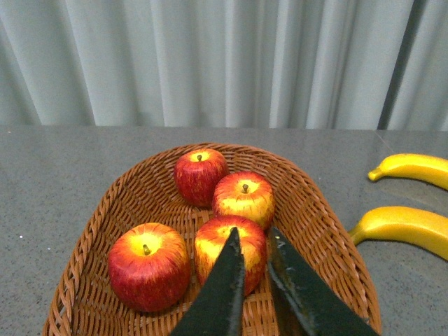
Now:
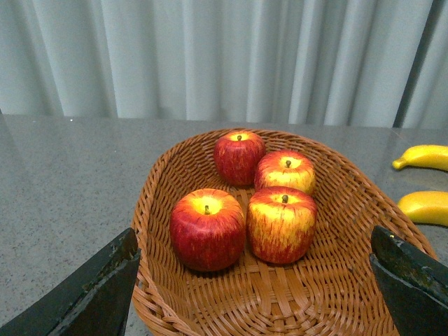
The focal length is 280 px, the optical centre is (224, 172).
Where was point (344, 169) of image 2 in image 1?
[305, 192]
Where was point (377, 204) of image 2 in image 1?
[331, 236]
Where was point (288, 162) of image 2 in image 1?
[245, 185]
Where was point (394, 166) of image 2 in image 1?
[370, 178]
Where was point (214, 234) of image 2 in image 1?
[146, 279]
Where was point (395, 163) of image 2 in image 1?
[370, 174]
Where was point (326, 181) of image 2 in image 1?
[289, 202]
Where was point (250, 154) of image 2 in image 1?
[208, 176]
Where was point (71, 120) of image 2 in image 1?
[46, 129]
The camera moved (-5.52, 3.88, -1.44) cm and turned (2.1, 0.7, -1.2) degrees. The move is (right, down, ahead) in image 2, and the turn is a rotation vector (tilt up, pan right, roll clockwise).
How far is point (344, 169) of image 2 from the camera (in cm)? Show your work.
Match in image 1: (305, 192)
Lens distortion: small
Without the rotation = (305, 192) rotated by (-2.1, -0.7, 1.2) degrees = (301, 204)
Disparity in x = 301 - 344 = -43 px
Pixels from centre = 301 - 224 = 77 px
Depth = (focal length * move right - pixels from centre * move ahead) / disparity = (280 * (-5.52) - 77 * (-1.44)) / (-43) = (-1545.6 - (-110.88)) / (-43) = -1434.72 / (-43) = 33.4 cm
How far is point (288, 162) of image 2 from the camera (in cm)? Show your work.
Match in image 1: (245, 185)
Lens distortion: small
Without the rotation = (245, 185) rotated by (-2.1, -0.7, 1.2) degrees = (241, 196)
Disparity in x = 241 - 288 = -47 px
Pixels from centre = 241 - 224 = 17 px
Depth = (focal length * move right - pixels from centre * move ahead) / disparity = (280 * (-5.52) - 17 * (-1.44)) / (-47) = (-1545.6 - (-24.48)) / (-47) = -1521.12 / (-47) = 32.4 cm
